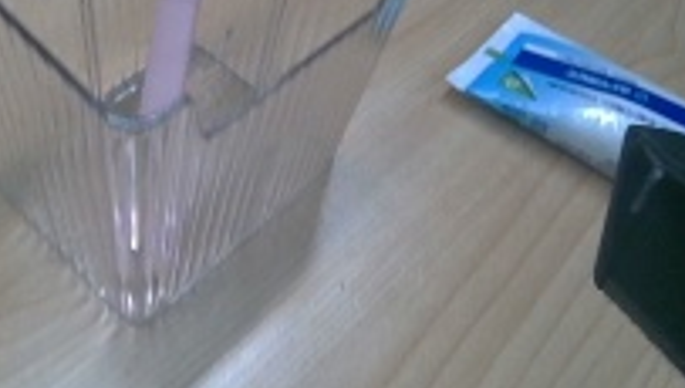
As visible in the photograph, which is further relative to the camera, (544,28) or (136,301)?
(544,28)

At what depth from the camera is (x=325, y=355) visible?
22.8 cm

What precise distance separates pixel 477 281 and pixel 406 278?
24mm

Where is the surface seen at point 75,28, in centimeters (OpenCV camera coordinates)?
(-8.6, -5.4, 22.6)

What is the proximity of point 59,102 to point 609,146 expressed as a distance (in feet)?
0.674

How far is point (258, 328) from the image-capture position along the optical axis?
0.228 metres

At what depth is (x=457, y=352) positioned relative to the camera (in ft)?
0.787

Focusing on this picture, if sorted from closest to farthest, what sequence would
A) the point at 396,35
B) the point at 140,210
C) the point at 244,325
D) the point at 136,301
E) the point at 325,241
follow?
1. the point at 140,210
2. the point at 136,301
3. the point at 244,325
4. the point at 325,241
5. the point at 396,35

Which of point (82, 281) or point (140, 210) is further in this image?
point (82, 281)

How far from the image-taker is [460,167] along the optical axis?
0.924ft

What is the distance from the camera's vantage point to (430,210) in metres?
0.268

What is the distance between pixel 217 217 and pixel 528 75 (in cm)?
15.1

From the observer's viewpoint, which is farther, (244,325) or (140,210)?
(244,325)

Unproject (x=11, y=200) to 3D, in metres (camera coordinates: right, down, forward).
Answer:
(-0.108, 0.002, 0.227)

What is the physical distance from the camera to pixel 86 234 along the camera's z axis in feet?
0.620

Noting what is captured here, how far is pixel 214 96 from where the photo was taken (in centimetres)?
27.3

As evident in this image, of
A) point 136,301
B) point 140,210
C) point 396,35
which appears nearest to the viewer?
point 140,210

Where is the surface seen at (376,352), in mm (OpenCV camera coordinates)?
(9, 49, 233)

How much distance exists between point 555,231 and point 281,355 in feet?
0.366

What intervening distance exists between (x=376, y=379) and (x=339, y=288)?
0.102 ft

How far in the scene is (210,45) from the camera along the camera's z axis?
0.278m

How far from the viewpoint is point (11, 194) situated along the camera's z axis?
0.723 feet

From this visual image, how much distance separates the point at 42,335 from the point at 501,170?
0.173m
